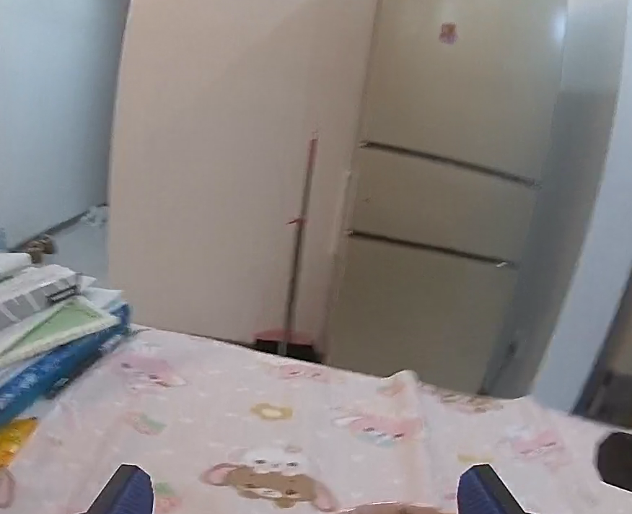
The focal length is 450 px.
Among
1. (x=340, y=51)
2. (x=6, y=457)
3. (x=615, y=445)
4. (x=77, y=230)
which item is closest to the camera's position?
(x=615, y=445)

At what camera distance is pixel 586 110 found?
1307mm

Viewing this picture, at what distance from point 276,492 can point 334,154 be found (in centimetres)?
122.6

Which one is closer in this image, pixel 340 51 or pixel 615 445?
pixel 615 445

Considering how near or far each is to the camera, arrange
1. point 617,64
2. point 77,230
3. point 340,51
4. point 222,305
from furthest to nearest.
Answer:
1. point 77,230
2. point 222,305
3. point 340,51
4. point 617,64

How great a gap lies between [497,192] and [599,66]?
2.334ft

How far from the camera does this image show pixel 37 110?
8.384 feet

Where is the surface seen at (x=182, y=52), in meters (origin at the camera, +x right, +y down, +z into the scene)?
(-0.492, -0.805, 1.520)

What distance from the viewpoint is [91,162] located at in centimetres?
342.4

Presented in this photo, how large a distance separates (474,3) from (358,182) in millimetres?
617

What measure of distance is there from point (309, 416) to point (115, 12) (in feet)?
13.248

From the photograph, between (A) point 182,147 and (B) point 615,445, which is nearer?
(B) point 615,445

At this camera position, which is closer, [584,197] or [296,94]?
[584,197]

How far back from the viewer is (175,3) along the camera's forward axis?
4.812 ft

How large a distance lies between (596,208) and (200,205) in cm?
140.4

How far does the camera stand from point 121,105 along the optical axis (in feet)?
5.166

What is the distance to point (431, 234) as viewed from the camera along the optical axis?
1.193 m

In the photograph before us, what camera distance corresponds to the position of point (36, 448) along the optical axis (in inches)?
10.21

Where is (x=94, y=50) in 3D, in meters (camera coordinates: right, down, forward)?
(-1.765, -1.809, 3.071)

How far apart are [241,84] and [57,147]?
2163 mm

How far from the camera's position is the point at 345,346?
1.291 meters

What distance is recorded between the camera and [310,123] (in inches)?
62.23

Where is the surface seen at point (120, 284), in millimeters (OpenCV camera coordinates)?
(-837, 90, 1772)
